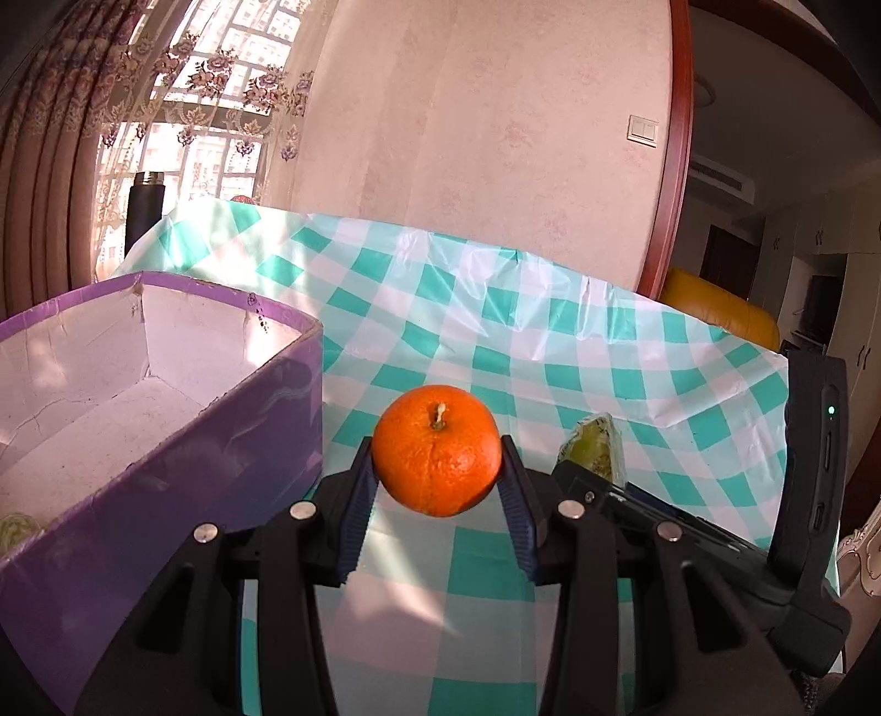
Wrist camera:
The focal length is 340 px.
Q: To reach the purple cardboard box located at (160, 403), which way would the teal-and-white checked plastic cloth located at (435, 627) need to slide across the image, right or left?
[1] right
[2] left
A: 2
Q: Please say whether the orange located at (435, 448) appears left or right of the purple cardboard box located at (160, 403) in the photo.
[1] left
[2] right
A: 2
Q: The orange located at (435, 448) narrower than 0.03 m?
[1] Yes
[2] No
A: 2
